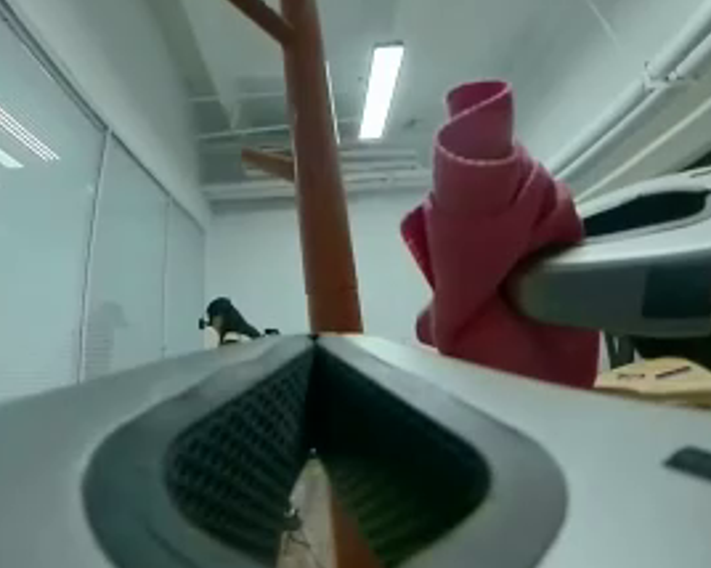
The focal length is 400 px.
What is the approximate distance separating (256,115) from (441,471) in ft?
11.131

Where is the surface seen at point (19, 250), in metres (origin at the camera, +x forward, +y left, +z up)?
(1.185, 1.202, 0.039)

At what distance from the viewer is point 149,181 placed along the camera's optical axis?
2.199 metres

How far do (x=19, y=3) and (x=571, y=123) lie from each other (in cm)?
307.7

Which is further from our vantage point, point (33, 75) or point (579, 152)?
point (579, 152)

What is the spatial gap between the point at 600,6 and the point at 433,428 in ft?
9.061

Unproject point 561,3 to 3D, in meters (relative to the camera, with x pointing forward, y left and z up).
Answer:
(2.078, -1.435, 1.712)

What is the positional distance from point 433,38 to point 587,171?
131.5 centimetres

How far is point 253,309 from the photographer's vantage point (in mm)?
3416

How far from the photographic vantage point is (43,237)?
1.307 metres

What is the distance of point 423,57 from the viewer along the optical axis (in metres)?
2.519

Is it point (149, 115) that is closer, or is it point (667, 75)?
point (667, 75)

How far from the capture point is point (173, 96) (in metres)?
2.449

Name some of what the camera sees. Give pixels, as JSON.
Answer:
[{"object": "pole", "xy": [311, 160]}, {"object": "cloth", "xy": [489, 234]}]

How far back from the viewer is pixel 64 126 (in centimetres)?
132.8

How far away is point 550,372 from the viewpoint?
0.159 m

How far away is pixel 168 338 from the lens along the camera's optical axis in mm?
2612
